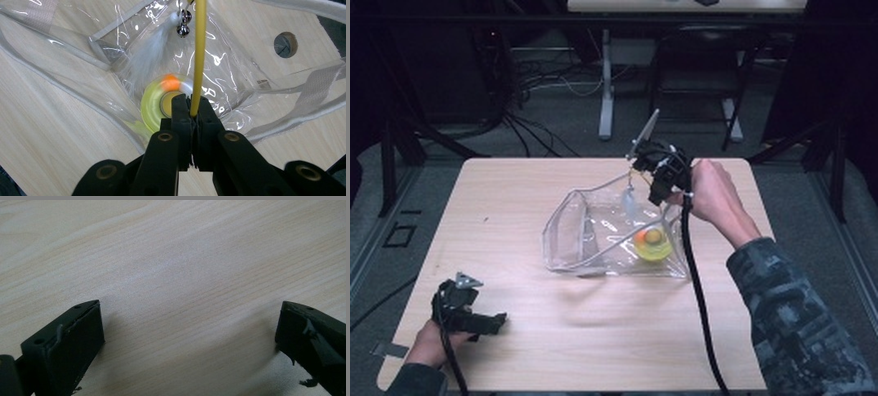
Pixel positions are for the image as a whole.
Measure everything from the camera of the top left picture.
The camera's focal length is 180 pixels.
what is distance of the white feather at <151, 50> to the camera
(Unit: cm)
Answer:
30.2 centimeters from the camera.
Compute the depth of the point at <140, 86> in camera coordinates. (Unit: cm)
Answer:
Approximately 30.1 centimeters.
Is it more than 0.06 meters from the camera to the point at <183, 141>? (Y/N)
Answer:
Y.
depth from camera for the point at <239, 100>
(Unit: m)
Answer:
The camera is 0.321 meters from the point at <239, 100>.
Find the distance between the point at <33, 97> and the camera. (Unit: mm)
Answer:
It's 281 millimeters away.
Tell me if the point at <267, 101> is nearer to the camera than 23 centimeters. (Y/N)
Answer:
N.
